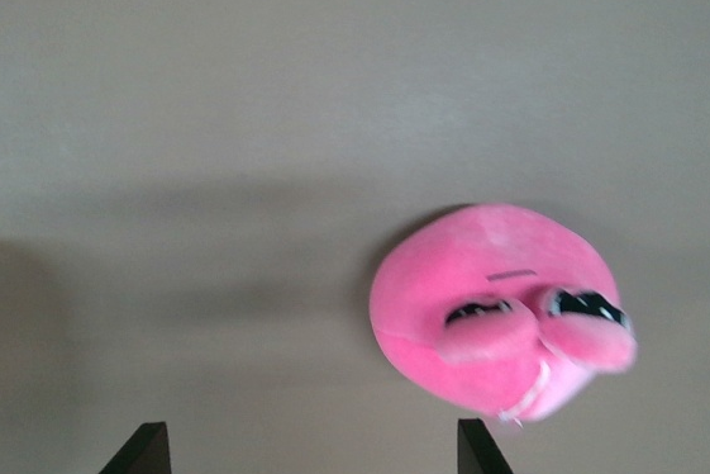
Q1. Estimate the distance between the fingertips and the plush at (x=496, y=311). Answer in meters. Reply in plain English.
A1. The distance separating the plush at (x=496, y=311) from the fingertips is 0.164 m.

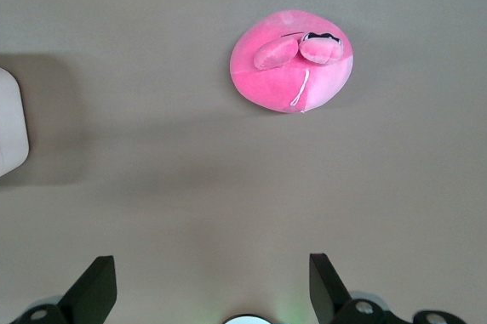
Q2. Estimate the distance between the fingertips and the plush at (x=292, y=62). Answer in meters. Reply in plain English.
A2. The distance separating the plush at (x=292, y=62) from the fingertips is 0.336 m.

